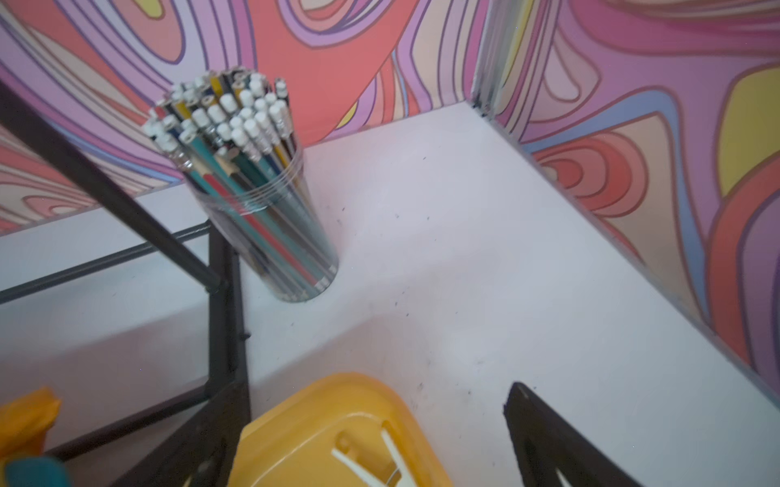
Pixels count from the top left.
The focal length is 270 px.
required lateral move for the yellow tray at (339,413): Left.
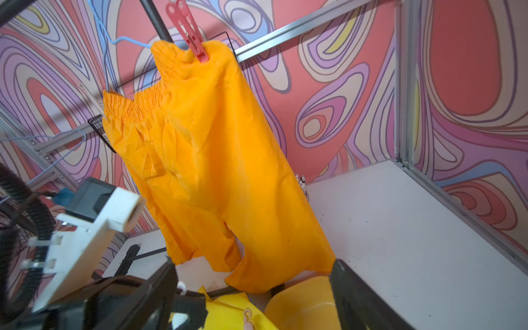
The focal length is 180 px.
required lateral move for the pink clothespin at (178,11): Left.
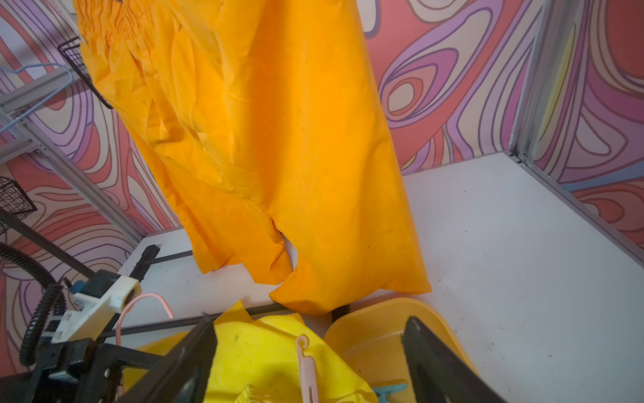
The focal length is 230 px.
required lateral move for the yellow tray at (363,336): Right.
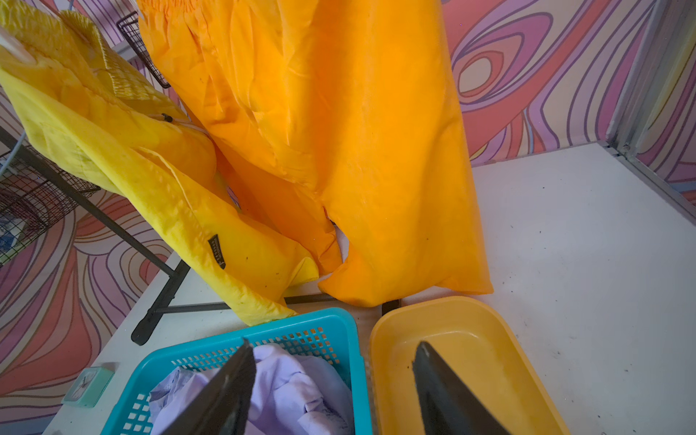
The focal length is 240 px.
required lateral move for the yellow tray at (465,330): Right.
